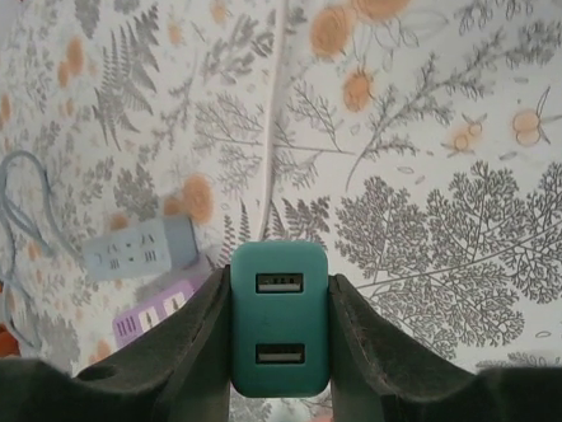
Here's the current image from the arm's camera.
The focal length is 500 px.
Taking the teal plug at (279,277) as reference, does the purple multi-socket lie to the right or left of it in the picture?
left

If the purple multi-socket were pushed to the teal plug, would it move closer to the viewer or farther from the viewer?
closer

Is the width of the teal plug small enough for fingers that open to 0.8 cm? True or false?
False.

